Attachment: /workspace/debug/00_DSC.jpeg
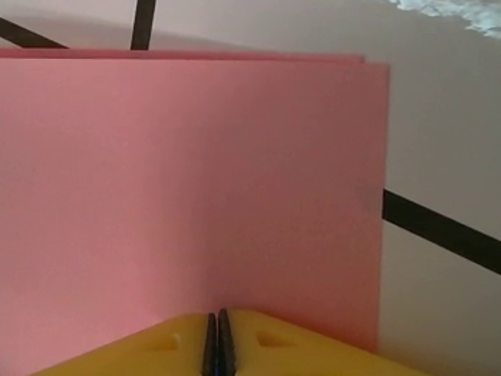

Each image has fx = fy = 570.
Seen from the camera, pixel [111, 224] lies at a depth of 10.1 centimetres.
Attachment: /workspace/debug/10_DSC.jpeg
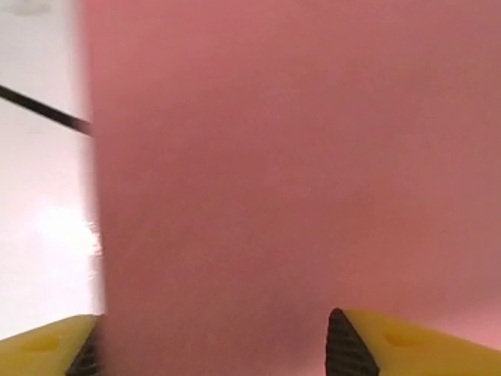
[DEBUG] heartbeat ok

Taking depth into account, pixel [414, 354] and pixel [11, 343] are 5.4 centimetres apart.
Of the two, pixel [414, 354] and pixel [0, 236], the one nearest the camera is pixel [414, 354].
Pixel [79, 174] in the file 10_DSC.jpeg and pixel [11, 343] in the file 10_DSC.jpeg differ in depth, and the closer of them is pixel [11, 343] in the file 10_DSC.jpeg.
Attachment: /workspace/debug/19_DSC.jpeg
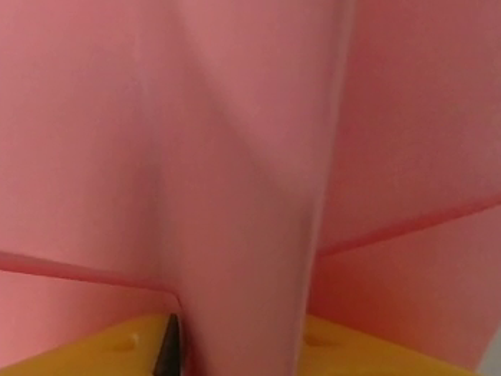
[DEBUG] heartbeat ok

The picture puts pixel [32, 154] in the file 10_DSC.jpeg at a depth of 17.8 centimetres.
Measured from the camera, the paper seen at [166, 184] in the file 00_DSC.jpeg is 9.2 centimetres away.
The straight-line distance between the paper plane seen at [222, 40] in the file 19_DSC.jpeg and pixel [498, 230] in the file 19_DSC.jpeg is 5.4 centimetres.
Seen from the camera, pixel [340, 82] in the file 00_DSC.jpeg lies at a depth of 7.4 centimetres.
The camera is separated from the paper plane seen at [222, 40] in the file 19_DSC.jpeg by 8.7 centimetres.
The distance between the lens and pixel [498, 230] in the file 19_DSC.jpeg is 9.5 centimetres.
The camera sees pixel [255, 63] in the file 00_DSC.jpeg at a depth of 7.8 centimetres.
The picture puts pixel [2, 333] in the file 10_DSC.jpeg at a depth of 19.7 centimetres.
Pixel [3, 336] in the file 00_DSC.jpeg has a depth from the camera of 13.5 centimetres.
